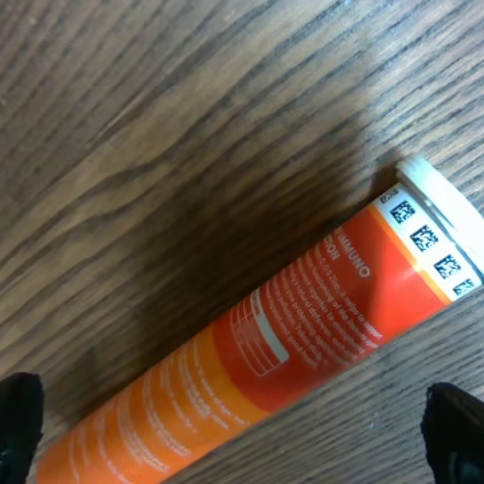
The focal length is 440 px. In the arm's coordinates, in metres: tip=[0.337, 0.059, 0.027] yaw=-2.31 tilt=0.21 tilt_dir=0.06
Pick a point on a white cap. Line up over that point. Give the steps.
White cap: at (479, 241)
Spot straight below the gripper: (232, 378)
Error right in the image ≈ 0.048 m
Error up in the image ≈ 0.036 m
Image right, in the arm's axes = (cos(yaw), sin(yaw)) = (cos(-2.31), sin(-2.31)) = (-0.674, -0.739)
Image up, in the arm's axes = (-sin(yaw), cos(yaw)) = (0.739, -0.674)
Move = error right × image right + error up × image up = 0.048 × (-0.674, -0.739) + 0.036 × (0.739, -0.674) = (-0.006, -0.060) m
Target = tip + move = (0.337, 0.059) + (-0.006, -0.060) = (0.331, -0.001) m
Length of the move = √((-0.006)² + (-0.060)²) = 0.060 m
Lined up before moving (within 0.02 m)? 0.060 ≥ 0.02, so no
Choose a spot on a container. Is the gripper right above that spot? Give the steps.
Container: at (416, 250)
Spot straight below the gripper: (232, 378)
Error right in the image ≈ 0.036 m
Error up in the image ≈ 0.033 m
Image right, in the arm's axes = (cos(yaw), sin(yaw)) = (cos(-2.31), sin(-2.31)) = (-0.674, -0.739)
Image up, in the arm's axes = (-sin(yaw), cos(yaw)) = (0.739, -0.674)
Move = error right × image right + error up × image up = 0.036 × (-0.674, -0.739) + 0.033 × (0.739, -0.674) = (0.000, -0.049) m
Target = tip + move = (0.337, 0.059) + (0.000, -0.049) = (0.337, 0.010) m
Length of the move = √(0.000² + (-0.049)²) = 0.049 m
Lined up (within 0.02 m)? 0.049 ≥ 0.02, so no
